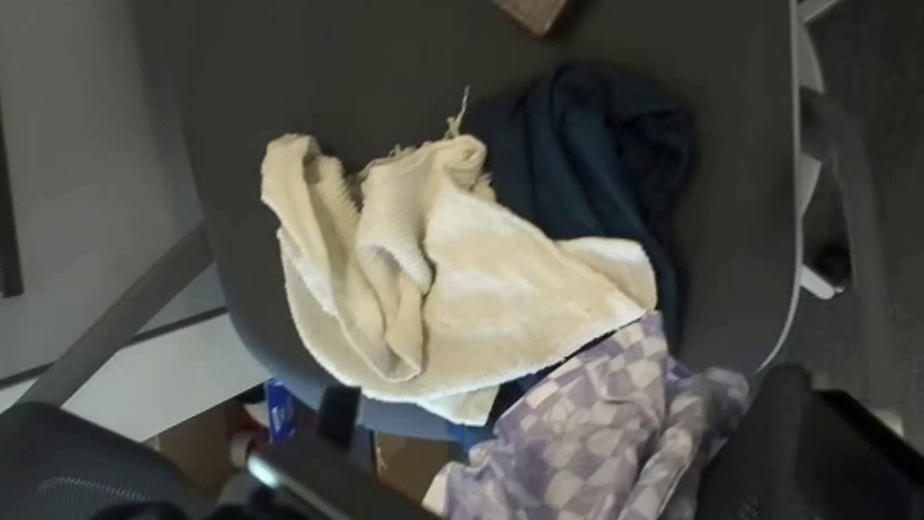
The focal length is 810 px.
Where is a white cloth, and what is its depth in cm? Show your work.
Position in the image: (443, 301)
Opposite edges: (457, 421), (459, 135)
Size in pixels = sqrt((459 - 457)^2 + (421 - 135)^2) = 286 px
Actual size: about 19.9 cm
Distance = focal length * actual size / size in pixels = 810 * 19.9 / 286 = 56.4 cm
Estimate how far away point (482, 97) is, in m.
0.568
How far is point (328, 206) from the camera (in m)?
0.586
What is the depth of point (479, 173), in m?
0.558
